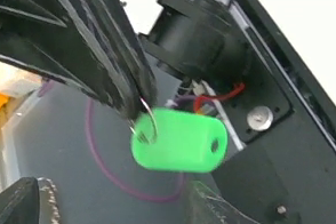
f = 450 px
In the real world, how wide is the green plastic tag seen at (180, 142)? A rough figure will do. Around 22mm
Guess how far the green plastic tag seen at (180, 142) is from the lens. A rough figure will do. Around 157mm
